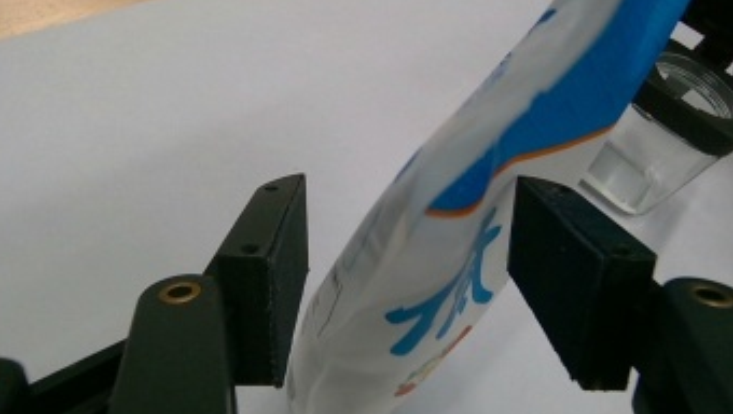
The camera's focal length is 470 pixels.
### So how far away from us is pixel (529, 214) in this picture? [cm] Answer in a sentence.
Seen from the camera, pixel (529, 214) lies at a depth of 9.7 centimetres.

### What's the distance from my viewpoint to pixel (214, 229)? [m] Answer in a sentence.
Pixel (214, 229) lies at roughly 0.221 metres from the camera.

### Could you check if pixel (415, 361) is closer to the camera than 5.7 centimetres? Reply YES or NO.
NO.

